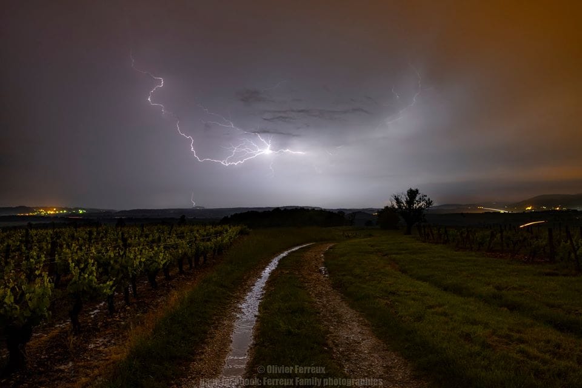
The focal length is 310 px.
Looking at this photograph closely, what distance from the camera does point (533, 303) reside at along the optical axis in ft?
44.9

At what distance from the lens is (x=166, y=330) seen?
11.0 meters

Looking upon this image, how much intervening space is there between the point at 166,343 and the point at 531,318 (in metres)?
14.1

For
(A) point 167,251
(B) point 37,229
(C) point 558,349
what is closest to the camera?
(C) point 558,349

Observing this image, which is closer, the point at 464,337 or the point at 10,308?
the point at 10,308

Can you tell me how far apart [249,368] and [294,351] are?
1469 mm

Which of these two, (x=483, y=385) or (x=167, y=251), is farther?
(x=167, y=251)

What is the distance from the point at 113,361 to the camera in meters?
9.36

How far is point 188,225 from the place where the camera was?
196 feet

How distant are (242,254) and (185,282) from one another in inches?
418

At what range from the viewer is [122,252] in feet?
58.3

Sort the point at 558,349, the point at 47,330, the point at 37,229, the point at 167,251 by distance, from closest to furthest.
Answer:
the point at 558,349 < the point at 47,330 < the point at 167,251 < the point at 37,229

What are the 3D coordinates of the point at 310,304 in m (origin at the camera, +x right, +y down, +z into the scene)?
(0.93, 5.40, 14.91)

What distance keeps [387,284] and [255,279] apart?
8920 millimetres

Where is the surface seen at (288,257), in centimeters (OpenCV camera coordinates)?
(-22, 662, 3164)

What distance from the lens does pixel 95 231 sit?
41.2 meters

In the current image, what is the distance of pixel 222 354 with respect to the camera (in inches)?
382

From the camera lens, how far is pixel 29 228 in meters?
48.5

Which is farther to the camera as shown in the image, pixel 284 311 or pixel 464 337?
pixel 284 311

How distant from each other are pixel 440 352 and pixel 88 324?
44.3ft

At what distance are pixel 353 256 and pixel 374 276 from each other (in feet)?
33.7

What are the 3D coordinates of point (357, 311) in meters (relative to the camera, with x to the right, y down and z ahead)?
(3.05, 5.39, 14.05)

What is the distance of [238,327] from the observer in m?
12.2
